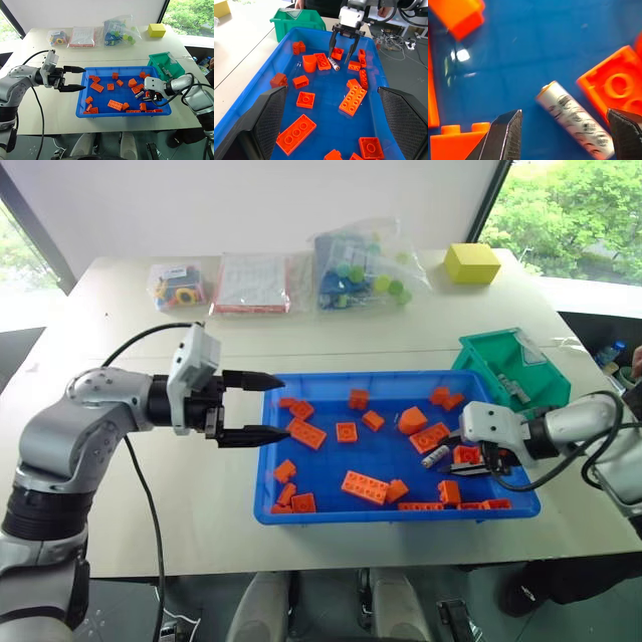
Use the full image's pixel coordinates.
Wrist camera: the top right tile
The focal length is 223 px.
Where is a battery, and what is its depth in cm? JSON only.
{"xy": [575, 121], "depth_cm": 11.5}
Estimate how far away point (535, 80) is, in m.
0.132
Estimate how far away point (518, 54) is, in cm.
13.6
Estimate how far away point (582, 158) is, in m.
0.123
